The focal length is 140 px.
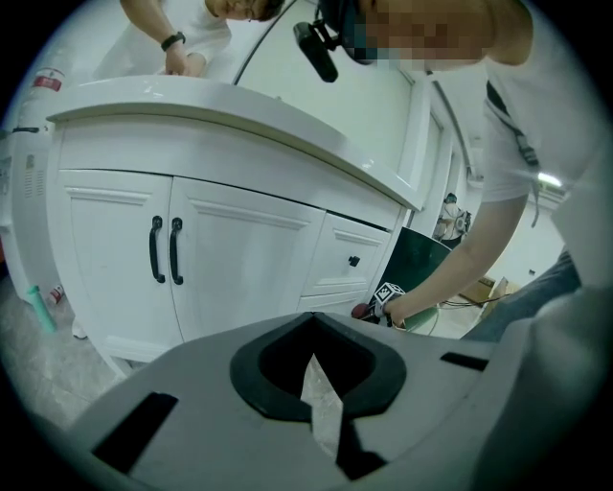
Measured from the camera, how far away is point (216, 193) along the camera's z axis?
203 millimetres

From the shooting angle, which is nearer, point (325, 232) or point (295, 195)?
point (295, 195)

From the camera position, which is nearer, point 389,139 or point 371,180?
point 371,180

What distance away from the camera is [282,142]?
217mm

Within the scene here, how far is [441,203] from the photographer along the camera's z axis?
66.20 inches

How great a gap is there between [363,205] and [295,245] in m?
0.207

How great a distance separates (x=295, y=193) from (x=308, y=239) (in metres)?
0.103

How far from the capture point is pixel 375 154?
1.082m

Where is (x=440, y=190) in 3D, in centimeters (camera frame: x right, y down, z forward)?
(195.5, -78.3, 166.7)

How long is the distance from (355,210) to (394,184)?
0.130 m

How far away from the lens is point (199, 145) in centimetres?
16.3

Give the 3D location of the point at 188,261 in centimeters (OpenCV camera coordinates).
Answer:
(-21.6, 3.4, 21.3)

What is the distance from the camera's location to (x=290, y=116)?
179mm

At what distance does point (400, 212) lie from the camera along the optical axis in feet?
1.465

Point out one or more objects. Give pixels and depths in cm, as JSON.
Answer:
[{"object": "white sink cabinet", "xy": [239, 258], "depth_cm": 25.9}]

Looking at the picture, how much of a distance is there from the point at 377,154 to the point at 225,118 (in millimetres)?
1325

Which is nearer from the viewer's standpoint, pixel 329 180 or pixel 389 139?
pixel 329 180

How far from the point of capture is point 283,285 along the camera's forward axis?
328mm
